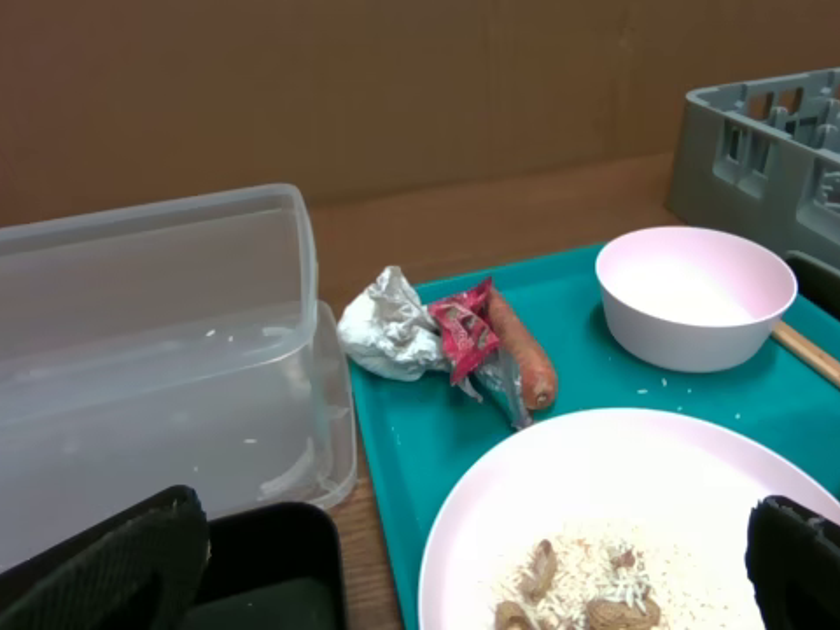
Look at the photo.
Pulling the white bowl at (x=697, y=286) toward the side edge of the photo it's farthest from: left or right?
Left
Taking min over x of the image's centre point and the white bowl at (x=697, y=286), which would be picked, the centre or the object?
The centre
